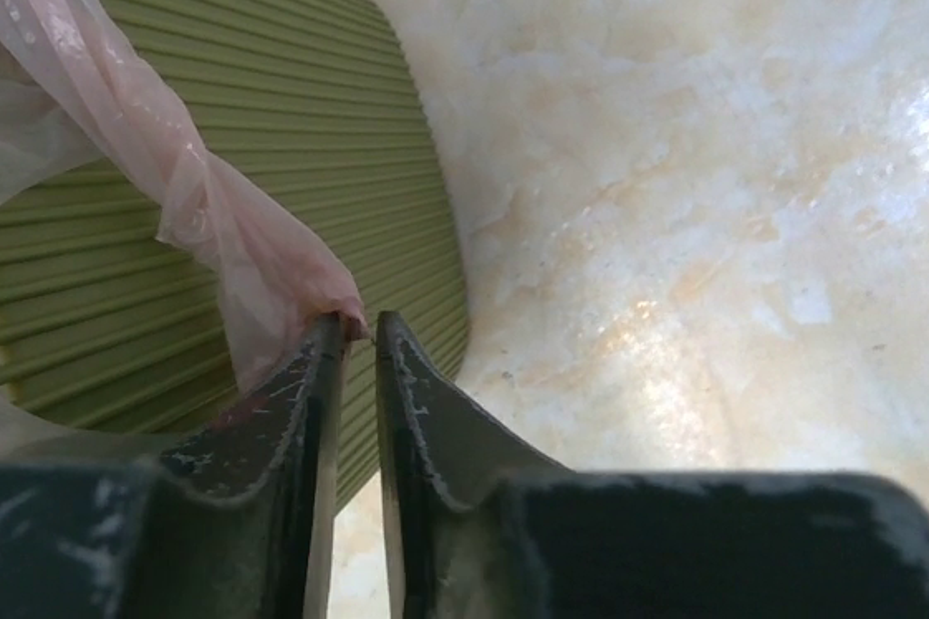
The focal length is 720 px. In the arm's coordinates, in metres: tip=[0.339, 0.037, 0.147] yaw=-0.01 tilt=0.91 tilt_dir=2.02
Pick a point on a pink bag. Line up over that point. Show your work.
Pink bag: pixel (287, 283)
Where the gripper would land: (369, 321)
Error right in the image: about -0.018 m
Error up in the image: about 0.007 m
Image right, in the arm's axes = (cos(yaw), sin(yaw)) = (cos(-0.01), sin(-0.01)) = (1.000, -0.010)
Image up, in the arm's axes = (-sin(yaw), cos(yaw)) = (0.010, 1.000)
Move = error right * image right + error up * image up = -0.018 * (1.000, -0.010) + 0.007 * (0.010, 1.000) = (-0.018, 0.007) m
Target = tip + move = (0.339, 0.037) + (-0.018, 0.007) = (0.321, 0.044) m
Length of the move = sqrt((-0.018)^2 + 0.007^2) = 0.019 m
Already lined up (within 0.02 m)? 0.019 < 0.02, so yes
